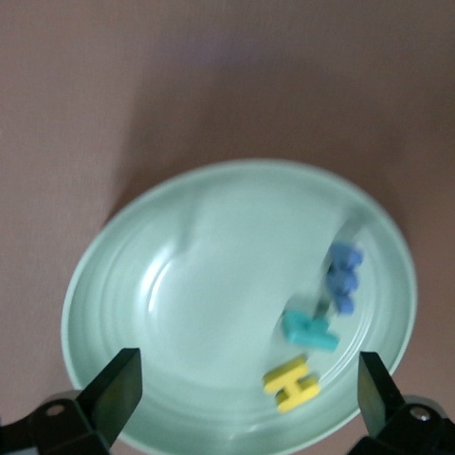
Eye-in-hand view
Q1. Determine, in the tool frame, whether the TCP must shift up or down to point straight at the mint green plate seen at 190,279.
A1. Up.

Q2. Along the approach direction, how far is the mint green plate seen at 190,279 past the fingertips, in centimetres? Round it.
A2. 5 cm.

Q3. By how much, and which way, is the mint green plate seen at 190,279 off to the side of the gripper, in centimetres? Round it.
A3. 4 cm left.

